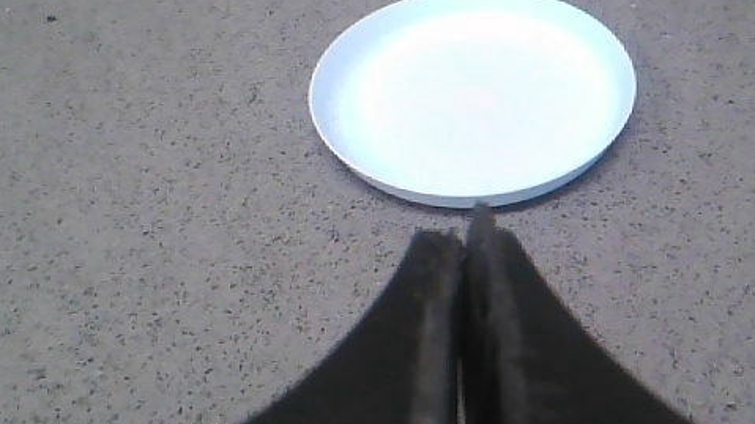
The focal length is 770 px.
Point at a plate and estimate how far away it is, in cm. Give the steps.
Position in the image: (464, 96)
Opposite edges: (309, 97), (634, 97)
Size in pixels = 634 - 309 = 325 px
Real size ≈ 18.1 cm
Distance = focal length * real size / size in pixels = 770 * 18.1 / 325 = 42.9 cm
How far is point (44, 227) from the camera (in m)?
0.397
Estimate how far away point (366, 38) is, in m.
0.484
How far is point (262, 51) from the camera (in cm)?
50.4
